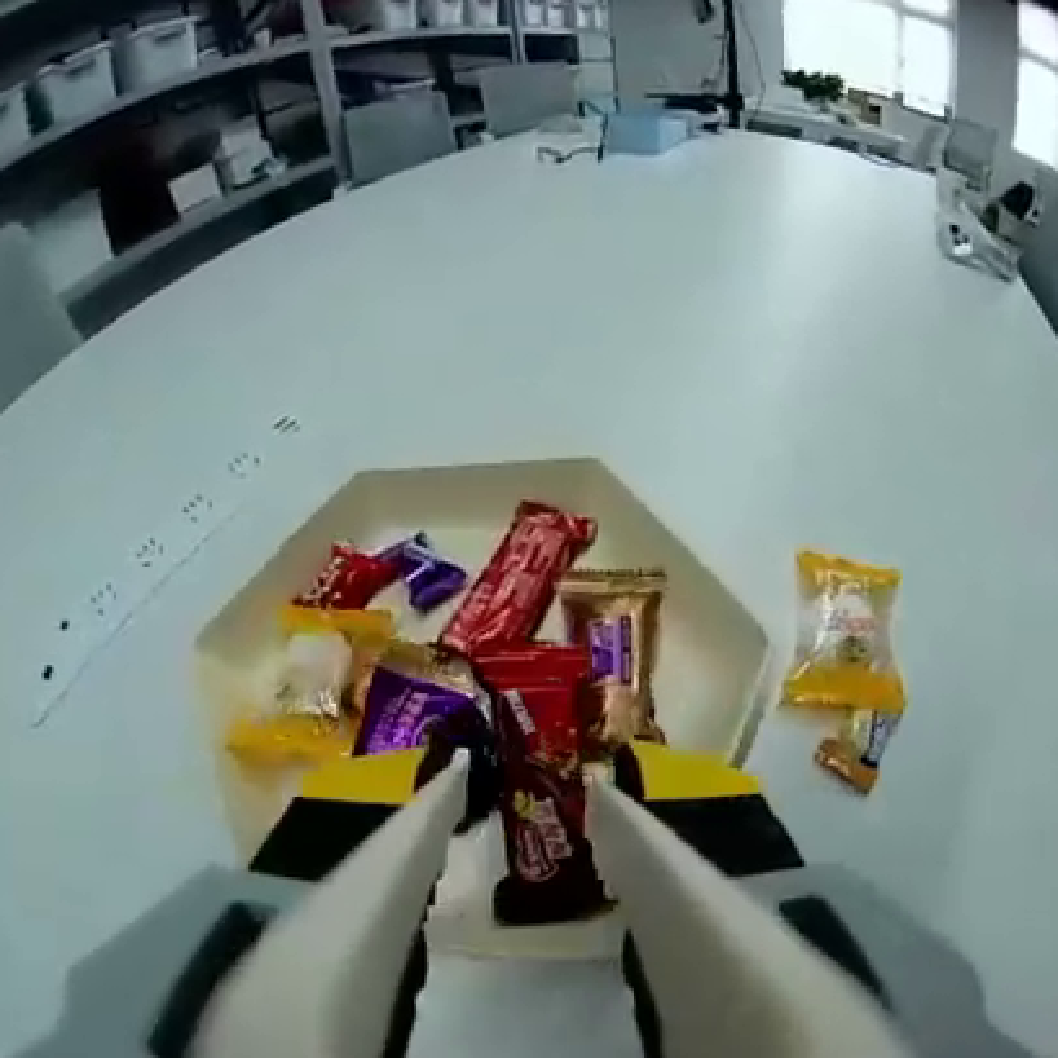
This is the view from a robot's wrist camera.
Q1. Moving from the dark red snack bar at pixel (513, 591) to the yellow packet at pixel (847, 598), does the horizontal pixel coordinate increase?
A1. yes

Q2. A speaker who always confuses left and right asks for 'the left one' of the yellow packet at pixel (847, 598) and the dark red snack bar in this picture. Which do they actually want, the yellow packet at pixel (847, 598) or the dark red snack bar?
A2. the yellow packet

